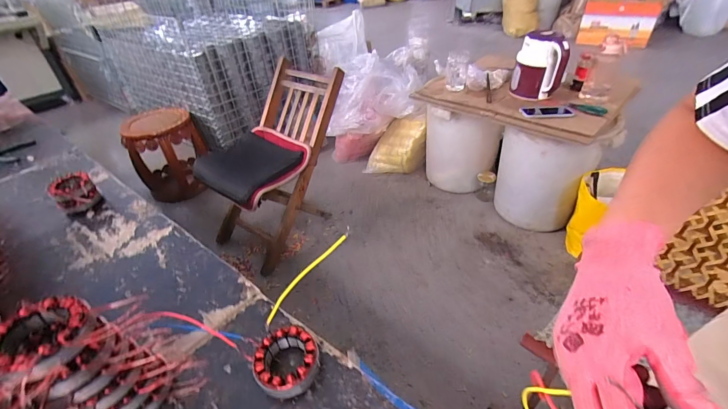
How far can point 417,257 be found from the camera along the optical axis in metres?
1.375

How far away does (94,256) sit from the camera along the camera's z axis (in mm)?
707

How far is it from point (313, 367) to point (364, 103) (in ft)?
4.667

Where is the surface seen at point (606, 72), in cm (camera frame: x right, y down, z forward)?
(84.3, -46.0, 120.4)

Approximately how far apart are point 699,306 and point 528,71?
36.44 inches

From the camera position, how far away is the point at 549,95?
1270 millimetres

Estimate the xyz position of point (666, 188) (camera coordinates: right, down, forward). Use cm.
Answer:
(26.3, -1.4, 30.1)

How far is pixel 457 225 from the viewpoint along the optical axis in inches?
58.57

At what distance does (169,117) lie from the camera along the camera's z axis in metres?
1.729

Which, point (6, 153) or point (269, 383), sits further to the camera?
point (6, 153)

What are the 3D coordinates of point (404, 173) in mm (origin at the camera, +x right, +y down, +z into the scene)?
(212, -160, 1809)

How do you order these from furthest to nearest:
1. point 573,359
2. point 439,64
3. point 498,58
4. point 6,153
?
point 498,58 → point 439,64 → point 6,153 → point 573,359

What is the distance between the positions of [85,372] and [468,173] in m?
1.466

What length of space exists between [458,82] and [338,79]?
491 mm

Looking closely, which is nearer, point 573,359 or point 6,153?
point 573,359

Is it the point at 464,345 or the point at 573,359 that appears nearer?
the point at 573,359

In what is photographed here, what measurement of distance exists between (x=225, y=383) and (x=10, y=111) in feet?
5.386

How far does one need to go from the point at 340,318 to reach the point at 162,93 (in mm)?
1523

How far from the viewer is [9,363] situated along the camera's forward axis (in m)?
0.316

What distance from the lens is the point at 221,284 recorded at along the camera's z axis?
620 millimetres

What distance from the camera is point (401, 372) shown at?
40.18 inches

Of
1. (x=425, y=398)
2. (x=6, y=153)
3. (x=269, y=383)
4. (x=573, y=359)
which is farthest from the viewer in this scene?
(x=6, y=153)

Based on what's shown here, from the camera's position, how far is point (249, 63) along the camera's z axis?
1.700 meters
